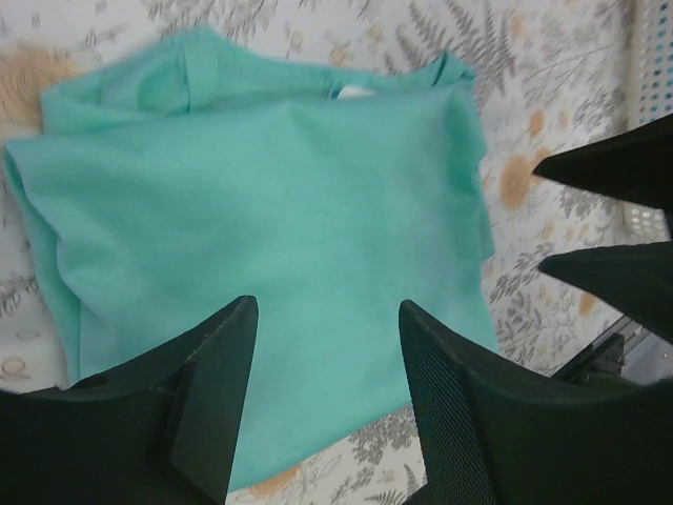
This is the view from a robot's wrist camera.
Operator: What forward distance along the gripper's axis separates the fingertips from the floral cloth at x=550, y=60 (cm)?
Robot: 26.9 centimeters
Operator: left or right of the gripper, the floral cloth?
Robot: Right
